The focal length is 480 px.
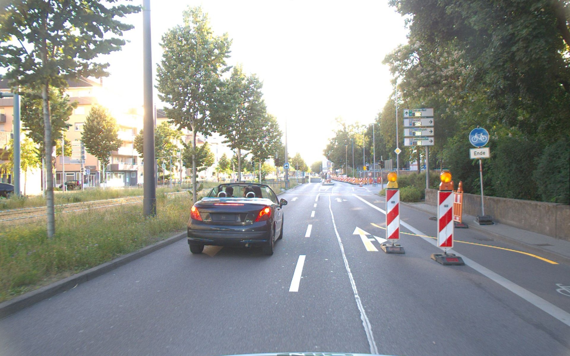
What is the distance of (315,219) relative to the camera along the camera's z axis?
55.5 ft

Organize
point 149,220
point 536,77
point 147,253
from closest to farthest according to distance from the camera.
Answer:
point 147,253 < point 149,220 < point 536,77

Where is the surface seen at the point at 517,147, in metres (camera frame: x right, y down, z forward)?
(8.11, -0.92, 17.06)

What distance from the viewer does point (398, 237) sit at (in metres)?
12.3

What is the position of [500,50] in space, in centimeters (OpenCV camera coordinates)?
(498, -279, 1130)

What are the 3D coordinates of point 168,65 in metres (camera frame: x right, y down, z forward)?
(-4.55, -3.92, 17.93)

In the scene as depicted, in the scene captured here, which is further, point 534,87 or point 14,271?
point 534,87

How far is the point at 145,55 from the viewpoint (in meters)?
13.5

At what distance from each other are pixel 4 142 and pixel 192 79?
46236 millimetres

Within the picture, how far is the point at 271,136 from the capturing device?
37.6 meters

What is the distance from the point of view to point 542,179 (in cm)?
1452

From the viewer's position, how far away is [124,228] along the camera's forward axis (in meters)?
9.93

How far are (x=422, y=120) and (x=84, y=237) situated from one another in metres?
24.3

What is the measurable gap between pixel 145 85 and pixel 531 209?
11128 millimetres

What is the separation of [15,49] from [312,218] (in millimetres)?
11230

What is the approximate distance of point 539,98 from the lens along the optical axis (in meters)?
15.4

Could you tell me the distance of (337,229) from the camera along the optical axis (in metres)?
13.9

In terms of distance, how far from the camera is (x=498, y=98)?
17.4 m

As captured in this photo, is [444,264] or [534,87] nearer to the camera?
[444,264]

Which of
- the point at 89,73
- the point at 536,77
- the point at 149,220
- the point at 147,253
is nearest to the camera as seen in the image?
the point at 89,73

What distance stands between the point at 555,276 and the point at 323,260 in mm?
3806

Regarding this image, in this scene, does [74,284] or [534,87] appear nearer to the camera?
[74,284]

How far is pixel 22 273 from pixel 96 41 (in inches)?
163
